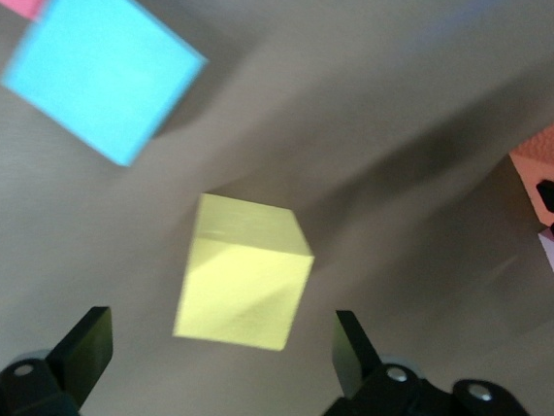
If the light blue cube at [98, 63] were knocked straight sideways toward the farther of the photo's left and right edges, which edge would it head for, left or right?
right
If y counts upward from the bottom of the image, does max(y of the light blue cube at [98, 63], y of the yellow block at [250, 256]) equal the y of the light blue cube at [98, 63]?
yes
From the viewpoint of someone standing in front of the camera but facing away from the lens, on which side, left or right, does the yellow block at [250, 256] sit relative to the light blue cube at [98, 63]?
right
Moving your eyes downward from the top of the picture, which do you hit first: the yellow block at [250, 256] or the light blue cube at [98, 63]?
the light blue cube
